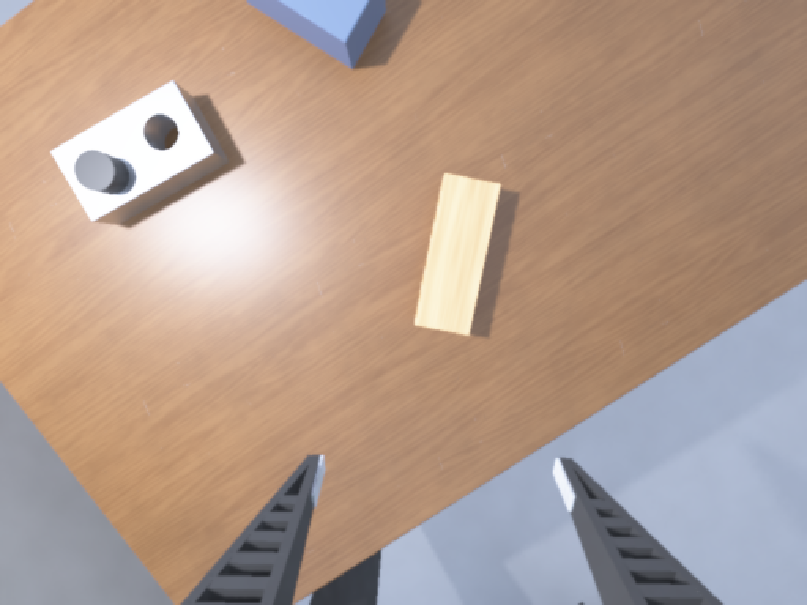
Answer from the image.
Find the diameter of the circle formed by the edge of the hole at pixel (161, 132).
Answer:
about 1 in
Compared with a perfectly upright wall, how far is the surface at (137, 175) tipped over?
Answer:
about 89 degrees
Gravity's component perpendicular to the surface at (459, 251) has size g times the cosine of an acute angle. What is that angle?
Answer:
about 0 degrees
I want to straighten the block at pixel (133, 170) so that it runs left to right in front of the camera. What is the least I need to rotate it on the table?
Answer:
about 28 degrees
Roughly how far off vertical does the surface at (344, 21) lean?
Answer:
about 89 degrees
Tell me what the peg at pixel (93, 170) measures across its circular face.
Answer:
about 1 in
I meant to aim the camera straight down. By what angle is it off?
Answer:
about 5 degrees
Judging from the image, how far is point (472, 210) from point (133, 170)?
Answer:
about 10 in
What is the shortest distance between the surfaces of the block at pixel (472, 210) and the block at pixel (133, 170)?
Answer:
about 7 in
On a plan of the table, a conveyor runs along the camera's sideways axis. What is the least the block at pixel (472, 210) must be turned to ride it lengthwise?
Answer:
about 79 degrees
